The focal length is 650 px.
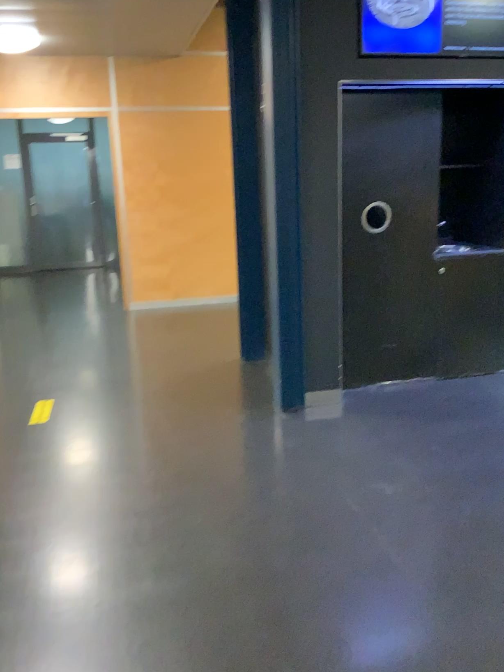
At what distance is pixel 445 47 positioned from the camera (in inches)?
145

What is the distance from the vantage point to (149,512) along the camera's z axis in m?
2.82

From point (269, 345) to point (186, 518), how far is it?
52.3 inches

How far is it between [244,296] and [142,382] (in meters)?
1.20

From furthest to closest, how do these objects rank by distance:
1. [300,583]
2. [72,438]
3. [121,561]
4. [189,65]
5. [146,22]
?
[189,65], [146,22], [72,438], [121,561], [300,583]

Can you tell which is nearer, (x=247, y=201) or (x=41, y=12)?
(x=247, y=201)

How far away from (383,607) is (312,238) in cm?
217

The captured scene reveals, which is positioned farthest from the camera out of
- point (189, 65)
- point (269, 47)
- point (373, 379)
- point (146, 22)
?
point (189, 65)

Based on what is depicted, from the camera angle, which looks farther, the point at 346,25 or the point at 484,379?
the point at 484,379

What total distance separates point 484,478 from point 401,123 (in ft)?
7.06

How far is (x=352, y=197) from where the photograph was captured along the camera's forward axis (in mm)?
3973

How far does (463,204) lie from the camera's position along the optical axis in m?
4.69

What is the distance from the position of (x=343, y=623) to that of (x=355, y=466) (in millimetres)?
1165

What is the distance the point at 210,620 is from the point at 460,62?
10.6 feet

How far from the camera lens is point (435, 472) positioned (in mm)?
3079

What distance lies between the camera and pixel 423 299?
4241mm

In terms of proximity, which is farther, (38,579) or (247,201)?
(247,201)

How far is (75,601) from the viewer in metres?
2.26

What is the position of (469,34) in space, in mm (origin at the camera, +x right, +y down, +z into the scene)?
(1262, -1748, 3714)

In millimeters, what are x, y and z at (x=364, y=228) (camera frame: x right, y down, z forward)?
(701, -667, 4031)

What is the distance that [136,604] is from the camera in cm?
223

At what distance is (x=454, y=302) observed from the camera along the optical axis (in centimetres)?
430

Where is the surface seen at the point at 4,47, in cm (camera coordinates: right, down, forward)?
(-173, -202, 456)
